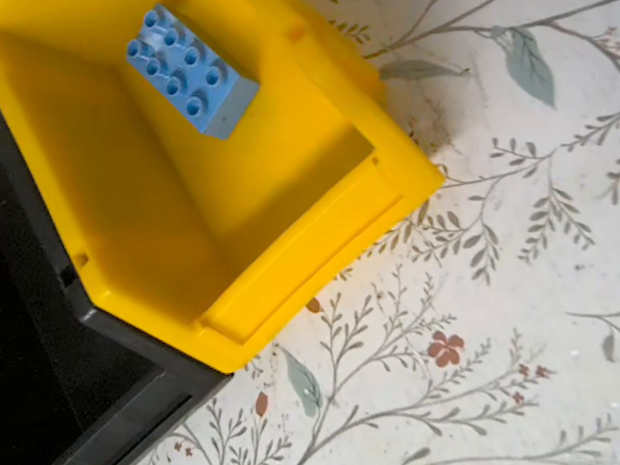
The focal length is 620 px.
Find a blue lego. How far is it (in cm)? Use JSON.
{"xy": [175, 60], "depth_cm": 29.5}
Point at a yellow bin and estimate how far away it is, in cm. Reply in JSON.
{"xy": [205, 228], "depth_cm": 29.6}
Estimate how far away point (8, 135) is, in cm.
25.2
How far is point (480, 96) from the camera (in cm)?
25.9
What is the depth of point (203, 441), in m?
0.294
